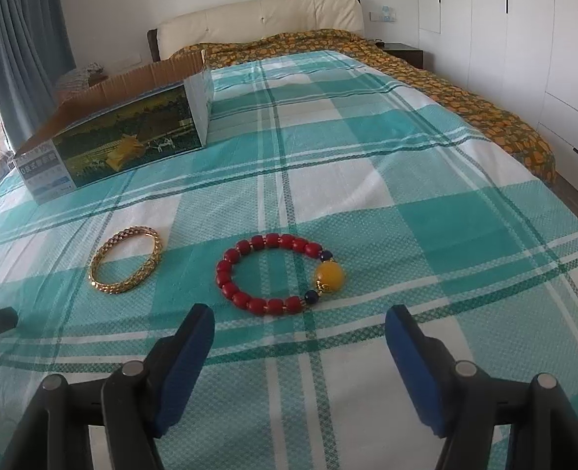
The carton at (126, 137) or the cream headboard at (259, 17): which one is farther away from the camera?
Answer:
The cream headboard
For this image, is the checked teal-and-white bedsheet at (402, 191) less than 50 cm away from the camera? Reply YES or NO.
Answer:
YES
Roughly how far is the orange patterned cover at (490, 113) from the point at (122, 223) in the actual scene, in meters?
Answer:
1.286 m
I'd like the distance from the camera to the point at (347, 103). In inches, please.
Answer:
14.7 in
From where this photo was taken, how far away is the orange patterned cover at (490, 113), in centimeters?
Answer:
94.6 cm
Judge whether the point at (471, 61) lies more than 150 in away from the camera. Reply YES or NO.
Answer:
NO
